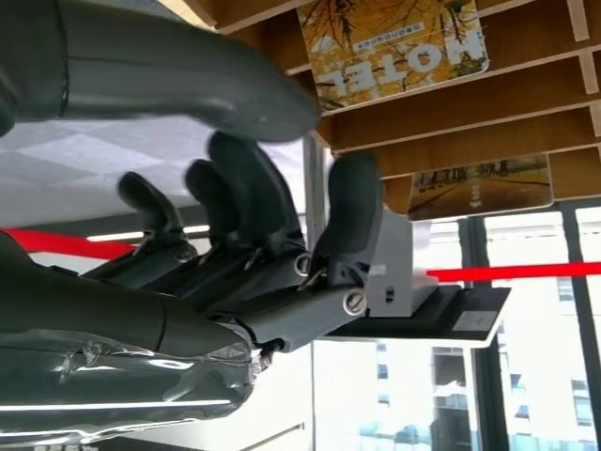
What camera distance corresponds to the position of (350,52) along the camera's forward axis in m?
0.142

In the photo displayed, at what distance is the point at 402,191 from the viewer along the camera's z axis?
20.6 cm

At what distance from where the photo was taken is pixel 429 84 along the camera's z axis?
0.445 feet

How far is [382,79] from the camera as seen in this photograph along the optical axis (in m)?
0.141

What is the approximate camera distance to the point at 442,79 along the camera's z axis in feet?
0.437

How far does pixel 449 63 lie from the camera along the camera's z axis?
0.131m

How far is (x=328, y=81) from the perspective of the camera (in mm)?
148

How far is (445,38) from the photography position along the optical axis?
0.129 metres
